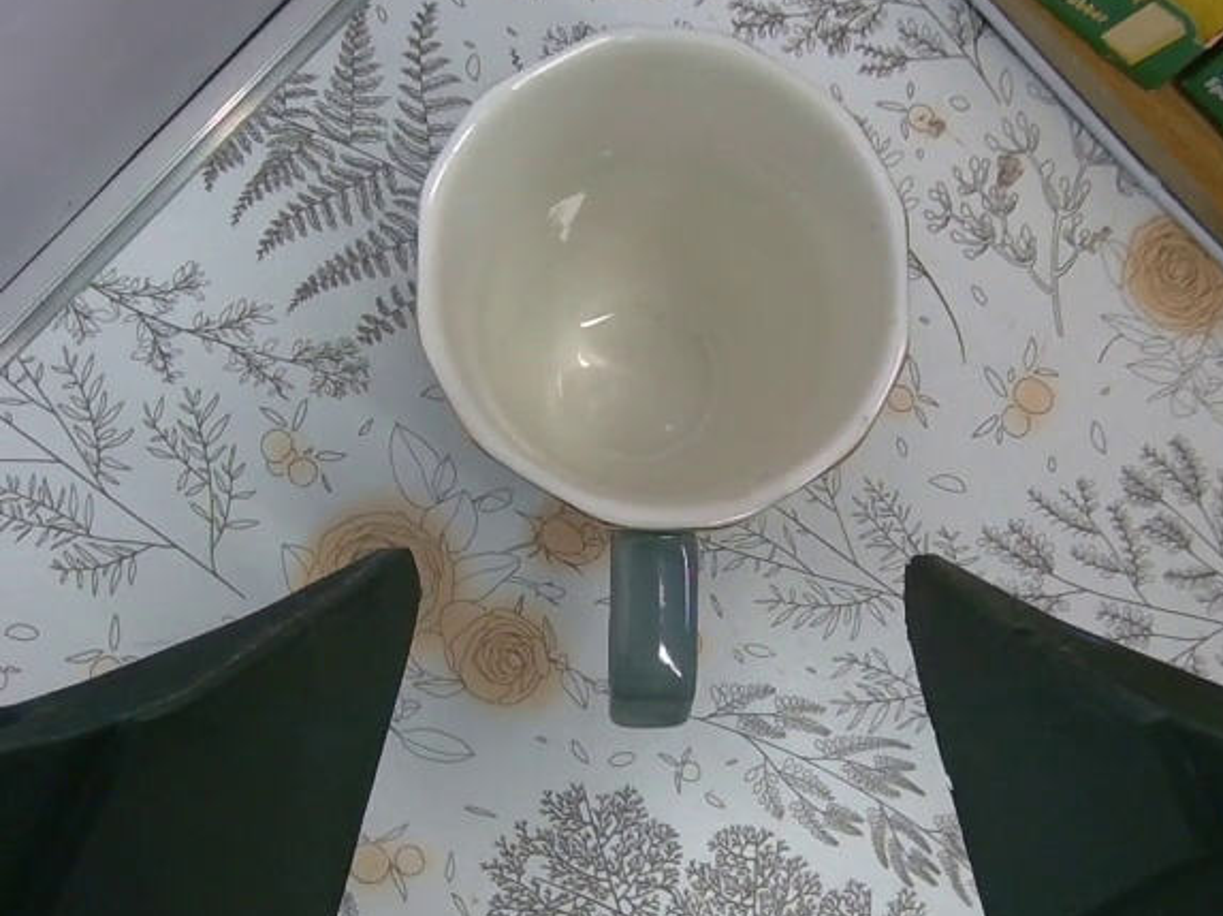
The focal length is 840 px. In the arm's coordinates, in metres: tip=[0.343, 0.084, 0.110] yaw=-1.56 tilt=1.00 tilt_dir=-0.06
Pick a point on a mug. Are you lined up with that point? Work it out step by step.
Mug: pixel (741, 188)
Spot straight below the gripper: (658, 574)
Gap right in the picture: about 0.016 m
Gap up in the picture: about 0.073 m
Picture right, in the arm's axes = (cos(yaw), sin(yaw)) = (cos(-1.56), sin(-1.56)) = (0.011, -1.000)
Picture up, in the arm's axes = (-sin(yaw), cos(yaw)) = (1.000, 0.011)
Move = gap right * picture right + gap up * picture up = 0.016 * (0.011, -1.000) + 0.073 * (1.000, 0.011) = (0.073, -0.015) m
New position = tip + move = (0.343, 0.084) + (0.073, -0.015) = (0.416, 0.069) m
Distance to move = sqrt(0.073^2 + (-0.015)^2) = 0.075 m
Lined up (within 0.02 m)? 0.075 >= 0.02, so no
